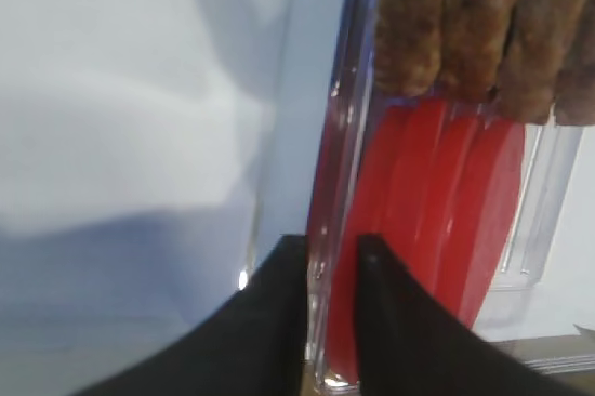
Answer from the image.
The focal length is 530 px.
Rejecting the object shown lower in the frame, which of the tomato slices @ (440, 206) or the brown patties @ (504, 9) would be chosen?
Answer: The brown patties.
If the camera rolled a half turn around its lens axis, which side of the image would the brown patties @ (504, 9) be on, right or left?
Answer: Left.
